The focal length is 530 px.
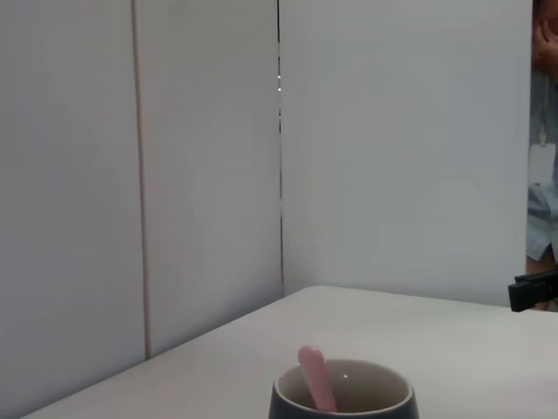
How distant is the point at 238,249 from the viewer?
82.3cm

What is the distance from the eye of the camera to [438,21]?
82.9 centimetres

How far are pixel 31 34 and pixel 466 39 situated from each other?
617 mm

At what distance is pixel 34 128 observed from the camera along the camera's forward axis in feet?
1.636

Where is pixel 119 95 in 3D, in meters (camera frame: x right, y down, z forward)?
(-0.167, -0.126, 0.581)

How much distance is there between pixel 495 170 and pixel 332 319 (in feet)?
1.121

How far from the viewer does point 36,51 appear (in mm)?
494

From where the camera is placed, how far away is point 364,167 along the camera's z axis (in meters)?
0.900

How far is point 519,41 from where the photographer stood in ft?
2.581

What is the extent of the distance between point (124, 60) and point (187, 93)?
0.387 ft

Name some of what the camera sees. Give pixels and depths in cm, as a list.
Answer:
- wall panels [209, 175]: 74.3 cm

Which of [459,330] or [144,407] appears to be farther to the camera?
[459,330]

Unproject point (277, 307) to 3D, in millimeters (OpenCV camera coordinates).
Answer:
(7, 148, 820)

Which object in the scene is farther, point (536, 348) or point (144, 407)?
point (536, 348)

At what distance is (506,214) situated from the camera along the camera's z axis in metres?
0.818

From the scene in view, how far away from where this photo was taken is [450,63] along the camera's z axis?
82.8 centimetres

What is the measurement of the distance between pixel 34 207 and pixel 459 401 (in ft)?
1.406

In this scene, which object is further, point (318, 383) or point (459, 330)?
point (459, 330)
